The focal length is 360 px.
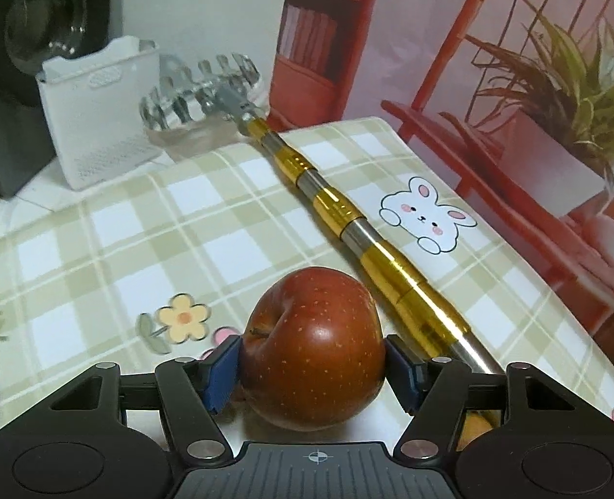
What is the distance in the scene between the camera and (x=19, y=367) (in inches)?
5.98

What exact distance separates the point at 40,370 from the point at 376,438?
19.1 cm

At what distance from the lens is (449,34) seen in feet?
1.271

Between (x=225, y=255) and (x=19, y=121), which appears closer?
(x=225, y=255)

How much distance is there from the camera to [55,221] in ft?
0.725

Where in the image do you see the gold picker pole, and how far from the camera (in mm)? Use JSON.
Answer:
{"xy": [330, 205], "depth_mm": 252}

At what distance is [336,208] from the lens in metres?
0.249

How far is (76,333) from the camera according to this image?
0.576ft

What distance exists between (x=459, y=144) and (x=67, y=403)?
0.509m

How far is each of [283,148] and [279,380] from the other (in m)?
0.219

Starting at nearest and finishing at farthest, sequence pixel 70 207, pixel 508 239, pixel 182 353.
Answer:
pixel 182 353 → pixel 70 207 → pixel 508 239

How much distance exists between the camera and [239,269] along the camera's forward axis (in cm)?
22.7

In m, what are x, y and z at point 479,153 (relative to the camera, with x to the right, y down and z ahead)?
(0.233, -0.132, 0.441)

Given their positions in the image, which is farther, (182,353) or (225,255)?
(225,255)

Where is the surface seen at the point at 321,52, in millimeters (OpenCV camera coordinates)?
(23, -335, 553)

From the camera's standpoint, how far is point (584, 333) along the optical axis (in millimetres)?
252

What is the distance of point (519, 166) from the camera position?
404 millimetres

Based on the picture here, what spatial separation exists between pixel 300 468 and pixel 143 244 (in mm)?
207

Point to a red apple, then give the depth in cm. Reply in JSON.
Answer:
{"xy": [313, 346], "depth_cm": 10.6}
